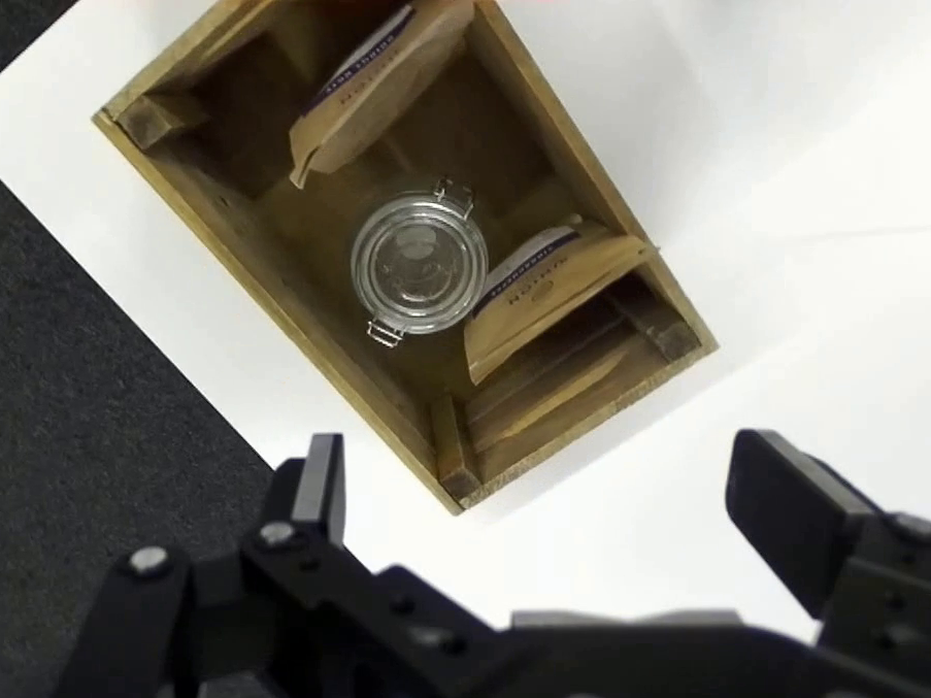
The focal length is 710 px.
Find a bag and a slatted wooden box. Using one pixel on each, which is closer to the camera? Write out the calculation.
Bag: at (576, 259), depth ~ 44.7 cm
Slatted wooden box: at (224, 151), depth ~ 54.4 cm
Compare the depths: 44.7 < 54.4
Closer to the camera: bag
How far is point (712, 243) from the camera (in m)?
0.586
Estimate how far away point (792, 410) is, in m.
0.646
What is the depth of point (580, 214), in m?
0.565
